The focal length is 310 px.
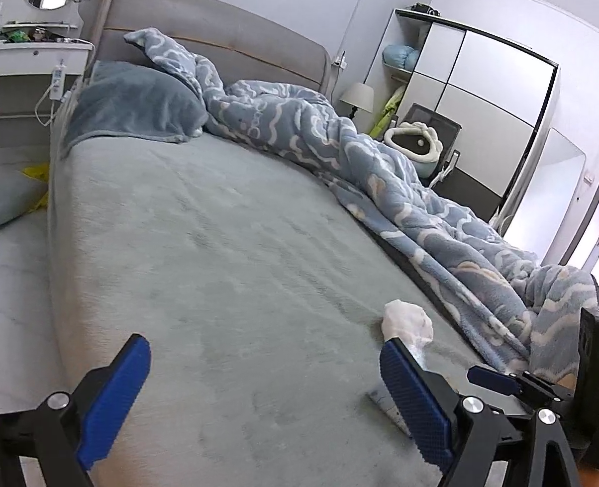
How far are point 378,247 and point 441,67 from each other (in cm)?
219.1

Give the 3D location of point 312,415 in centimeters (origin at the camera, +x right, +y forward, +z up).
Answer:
(1.4, 23.2, -14.6)

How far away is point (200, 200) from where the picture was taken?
1.596 feet

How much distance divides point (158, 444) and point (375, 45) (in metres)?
2.909

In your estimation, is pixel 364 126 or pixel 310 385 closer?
pixel 310 385

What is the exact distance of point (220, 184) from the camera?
1.908ft

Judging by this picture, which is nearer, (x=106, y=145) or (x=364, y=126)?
(x=106, y=145)

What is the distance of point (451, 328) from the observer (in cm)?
45.6

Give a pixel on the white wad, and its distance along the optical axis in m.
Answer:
[408, 321], 0.346 m

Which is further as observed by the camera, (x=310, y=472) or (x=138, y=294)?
(x=138, y=294)

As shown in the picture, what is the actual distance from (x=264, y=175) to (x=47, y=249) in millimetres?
761

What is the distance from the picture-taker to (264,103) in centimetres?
88.5

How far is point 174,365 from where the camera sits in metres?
0.228

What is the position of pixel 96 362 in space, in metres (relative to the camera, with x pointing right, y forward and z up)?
(-0.182, 0.219, -0.109)

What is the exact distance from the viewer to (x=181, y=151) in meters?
0.679

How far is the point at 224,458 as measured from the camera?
0.175m

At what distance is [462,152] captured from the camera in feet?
6.371

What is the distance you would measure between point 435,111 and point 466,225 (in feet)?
5.108
